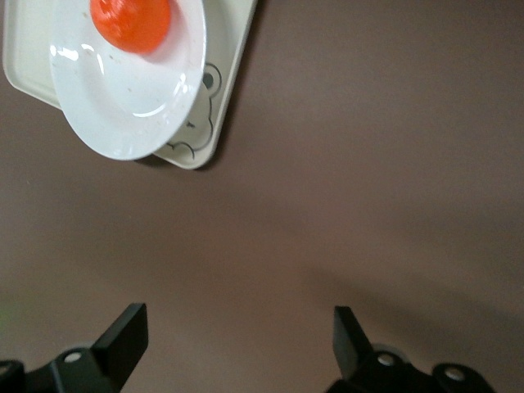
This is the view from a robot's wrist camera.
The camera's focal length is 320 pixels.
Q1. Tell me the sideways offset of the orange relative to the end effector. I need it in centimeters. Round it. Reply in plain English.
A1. 11 centimeters left, approximately.

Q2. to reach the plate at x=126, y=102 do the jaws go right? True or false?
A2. False

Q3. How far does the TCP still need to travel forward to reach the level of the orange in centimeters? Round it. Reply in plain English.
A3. That'd be 16 centimeters.

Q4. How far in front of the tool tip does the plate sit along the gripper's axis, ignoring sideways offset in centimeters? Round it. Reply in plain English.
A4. About 23 centimeters along the axis.

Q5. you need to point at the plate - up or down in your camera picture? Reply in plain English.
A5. The gripper should go up.

